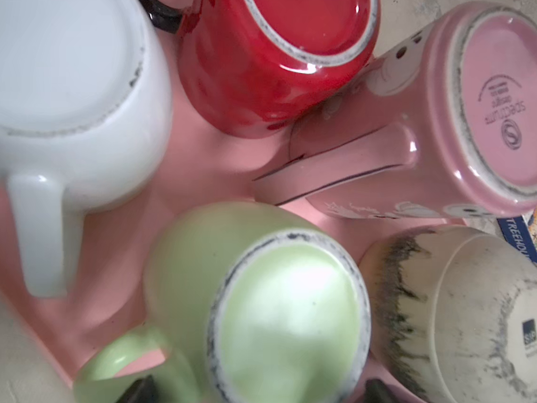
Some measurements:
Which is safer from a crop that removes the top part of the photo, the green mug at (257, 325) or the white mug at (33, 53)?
The green mug.

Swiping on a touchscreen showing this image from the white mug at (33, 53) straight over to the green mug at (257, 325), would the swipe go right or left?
Right.

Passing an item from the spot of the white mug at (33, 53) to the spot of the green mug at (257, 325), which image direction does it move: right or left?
Right.

